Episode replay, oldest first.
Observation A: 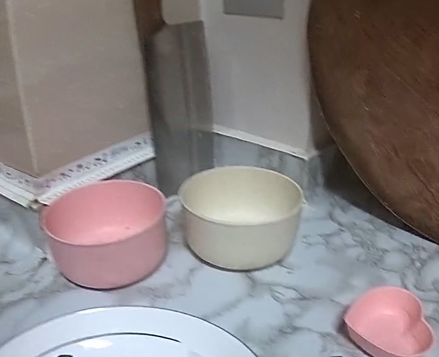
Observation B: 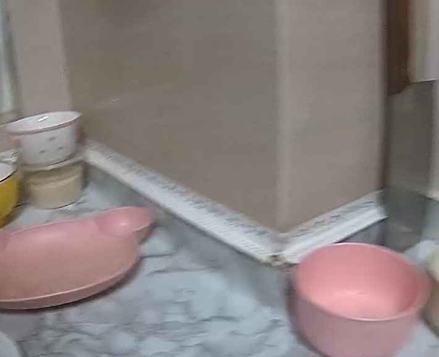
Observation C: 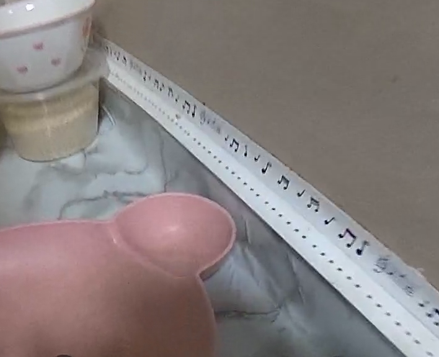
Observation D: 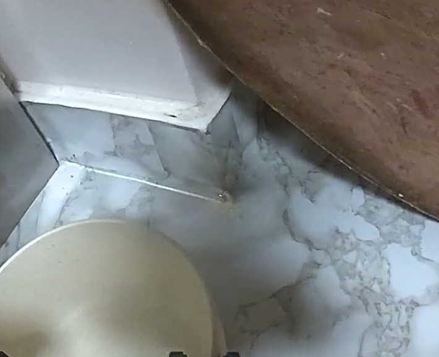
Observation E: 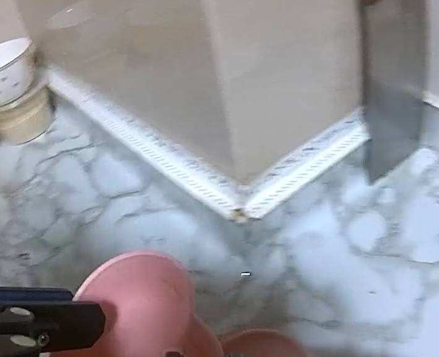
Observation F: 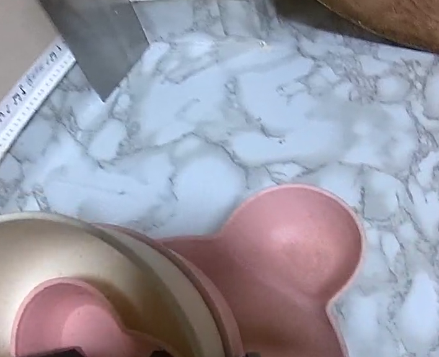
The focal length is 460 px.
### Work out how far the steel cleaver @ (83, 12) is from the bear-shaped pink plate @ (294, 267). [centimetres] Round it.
about 31 cm

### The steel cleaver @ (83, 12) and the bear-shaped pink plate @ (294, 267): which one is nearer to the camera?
the bear-shaped pink plate

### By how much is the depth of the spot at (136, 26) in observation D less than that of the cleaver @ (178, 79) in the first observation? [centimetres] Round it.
31 cm

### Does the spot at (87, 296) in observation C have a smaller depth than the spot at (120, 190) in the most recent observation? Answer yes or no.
yes

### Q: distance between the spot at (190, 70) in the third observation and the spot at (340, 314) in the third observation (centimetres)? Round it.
about 18 cm

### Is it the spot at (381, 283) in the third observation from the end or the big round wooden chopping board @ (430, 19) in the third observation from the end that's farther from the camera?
the spot at (381, 283) in the third observation from the end

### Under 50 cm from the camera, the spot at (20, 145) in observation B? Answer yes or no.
no

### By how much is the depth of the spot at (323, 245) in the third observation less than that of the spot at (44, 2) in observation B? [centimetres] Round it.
44 cm

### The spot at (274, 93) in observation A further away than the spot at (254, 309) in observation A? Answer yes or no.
yes

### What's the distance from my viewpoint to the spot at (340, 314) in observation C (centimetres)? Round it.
about 21 cm

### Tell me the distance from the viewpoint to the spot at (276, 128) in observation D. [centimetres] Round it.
about 28 cm

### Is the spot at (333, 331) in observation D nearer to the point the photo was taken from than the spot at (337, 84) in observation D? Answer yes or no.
no

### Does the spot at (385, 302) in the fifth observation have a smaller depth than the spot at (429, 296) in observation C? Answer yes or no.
no

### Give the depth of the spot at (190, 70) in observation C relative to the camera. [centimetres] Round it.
about 30 cm

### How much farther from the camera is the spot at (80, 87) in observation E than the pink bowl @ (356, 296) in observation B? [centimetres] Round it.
15 cm

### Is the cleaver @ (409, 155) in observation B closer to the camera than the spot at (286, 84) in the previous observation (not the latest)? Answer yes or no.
no

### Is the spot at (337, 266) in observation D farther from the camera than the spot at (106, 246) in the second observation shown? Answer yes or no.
no

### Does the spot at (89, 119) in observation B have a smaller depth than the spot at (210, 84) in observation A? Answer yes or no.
no

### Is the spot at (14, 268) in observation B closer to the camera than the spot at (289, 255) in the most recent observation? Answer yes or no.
no

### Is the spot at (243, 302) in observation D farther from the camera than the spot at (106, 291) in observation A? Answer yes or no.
no

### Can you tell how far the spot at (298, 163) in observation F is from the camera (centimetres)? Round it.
about 33 cm

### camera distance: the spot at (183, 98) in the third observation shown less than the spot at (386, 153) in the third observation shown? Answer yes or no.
no

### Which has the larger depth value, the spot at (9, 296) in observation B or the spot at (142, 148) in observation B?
the spot at (142, 148) in observation B

